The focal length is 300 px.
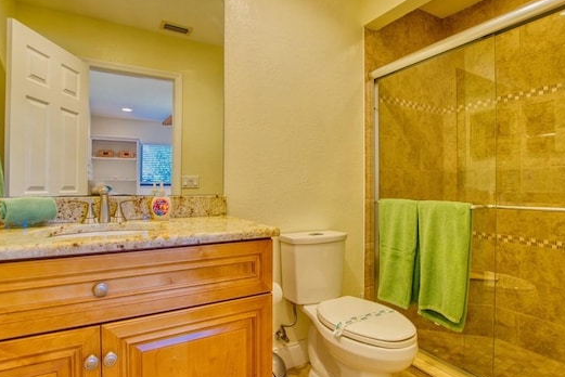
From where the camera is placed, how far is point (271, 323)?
0.99 meters

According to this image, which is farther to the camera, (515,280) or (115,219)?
(515,280)

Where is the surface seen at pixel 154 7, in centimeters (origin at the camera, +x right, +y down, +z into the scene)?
(-59, -83, 137)

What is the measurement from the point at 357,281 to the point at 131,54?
5.80 ft

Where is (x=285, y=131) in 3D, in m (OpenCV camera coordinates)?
(0.01, -0.32, 1.68)

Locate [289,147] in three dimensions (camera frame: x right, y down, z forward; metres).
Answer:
(0.03, -0.23, 1.69)

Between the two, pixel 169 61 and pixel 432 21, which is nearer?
pixel 169 61

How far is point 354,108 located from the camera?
194 centimetres

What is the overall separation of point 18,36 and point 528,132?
266 centimetres

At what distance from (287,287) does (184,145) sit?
90 cm

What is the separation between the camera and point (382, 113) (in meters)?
2.02

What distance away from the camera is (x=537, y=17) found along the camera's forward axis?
1316mm

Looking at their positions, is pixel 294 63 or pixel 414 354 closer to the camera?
pixel 414 354

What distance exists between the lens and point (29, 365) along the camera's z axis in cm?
67

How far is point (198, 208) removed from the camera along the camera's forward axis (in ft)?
4.66

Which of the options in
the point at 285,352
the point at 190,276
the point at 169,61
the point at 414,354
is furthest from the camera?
the point at 285,352

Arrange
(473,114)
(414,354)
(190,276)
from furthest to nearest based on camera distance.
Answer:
(473,114) → (414,354) → (190,276)

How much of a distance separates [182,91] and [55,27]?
0.53m

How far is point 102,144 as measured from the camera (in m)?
1.27

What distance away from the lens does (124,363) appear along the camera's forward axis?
2.49 feet

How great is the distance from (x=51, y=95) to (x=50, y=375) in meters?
1.01

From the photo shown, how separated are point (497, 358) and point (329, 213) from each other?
3.93 feet

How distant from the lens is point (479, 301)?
1824 mm
